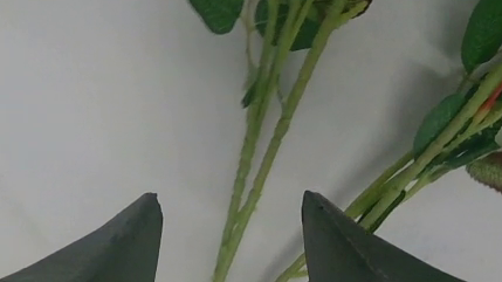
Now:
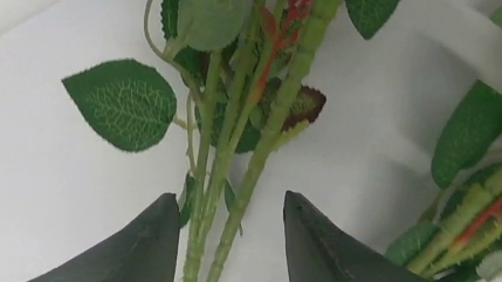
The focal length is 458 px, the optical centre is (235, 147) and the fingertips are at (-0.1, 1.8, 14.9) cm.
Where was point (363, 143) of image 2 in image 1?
[396, 49]
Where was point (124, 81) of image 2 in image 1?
out of view
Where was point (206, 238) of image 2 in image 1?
[261, 125]
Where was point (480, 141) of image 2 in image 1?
[498, 31]
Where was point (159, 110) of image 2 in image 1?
[231, 3]
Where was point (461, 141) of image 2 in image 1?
[485, 25]
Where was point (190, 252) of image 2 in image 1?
[248, 136]
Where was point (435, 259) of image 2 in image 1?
[462, 128]
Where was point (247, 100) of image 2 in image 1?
out of view
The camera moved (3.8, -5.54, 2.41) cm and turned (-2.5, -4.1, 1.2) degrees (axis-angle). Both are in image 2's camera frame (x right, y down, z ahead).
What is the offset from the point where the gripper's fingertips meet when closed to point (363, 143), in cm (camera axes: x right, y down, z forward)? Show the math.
Same point in image 1: (396, 49)
Lens distortion: small
Without the rotation = (396, 49) rotated by (2.5, 4.1, -1.2) degrees = (433, 21)
Shift in y = 21 - 143 = -122 px
Pixels from centre = 21 - 147 = -126 px
Depth = (focal length * move down - pixels from centre * move ahead) / shift = (458 * (-5.54) - (-126) * 2.41) / (-122) = (-2537.32 - (-303.66)) / (-122) = -2233.66 / (-122) = 18.3 cm
Right of the camera = (x - centre x) * depth / focal length = (363 - 235) * 18.3 / 458 = 5.1 cm
Down from the camera = (y - centre y) * depth / focal length = (143 - 147) * 18.3 / 458 = -0.2 cm
Offset = (right, down, depth) - fingertips = (5.1, -0.2, 18.3) - (-0.1, 1.8, 14.9) = (5.2, -2.0, 3.4) cm
Between the fingers? no
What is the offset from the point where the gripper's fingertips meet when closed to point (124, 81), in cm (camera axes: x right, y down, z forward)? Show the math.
Same point in image 1: out of view, so can't triangulate
Depth ≈ 15.3 cm
Right of the camera = (x - centre x) * depth / focal length = (124 - 235) * 15.3 / 458 = -3.7 cm
Down from the camera = (y - centre y) * depth / focal length = (81 - 147) * 15.3 / 458 = -2.2 cm
Offset = (right, down, depth) - fingertips = (-3.7, -2.2, 15.3) - (-0.1, 1.8, 14.9) = (-3.6, -4.0, 0.4) cm
Between the fingers? no
